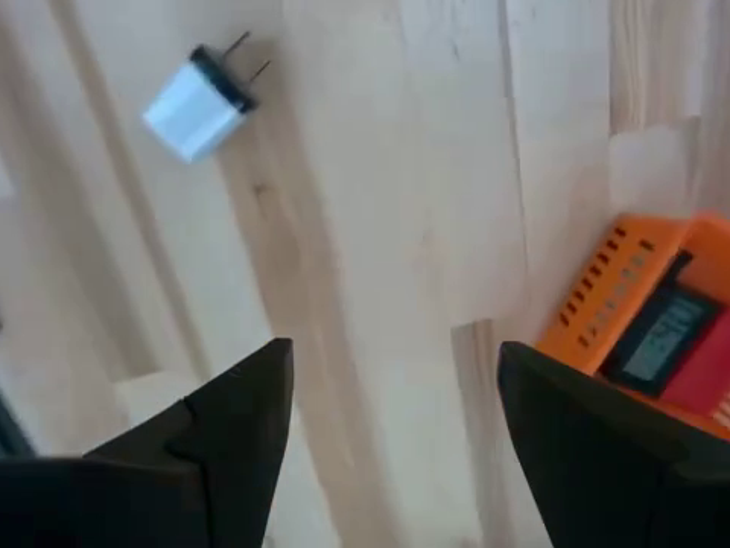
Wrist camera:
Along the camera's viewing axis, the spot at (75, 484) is 4 centimetres out.
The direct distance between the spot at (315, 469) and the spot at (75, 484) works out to 27 centimetres.
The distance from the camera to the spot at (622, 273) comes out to 22 centimetres.
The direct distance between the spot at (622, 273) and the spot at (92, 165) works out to 24 centimetres.
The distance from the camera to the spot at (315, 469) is 28 centimetres.
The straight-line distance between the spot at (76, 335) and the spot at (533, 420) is 23 centimetres.
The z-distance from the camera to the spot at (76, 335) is 24 centimetres.
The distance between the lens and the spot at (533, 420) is 9 centimetres.
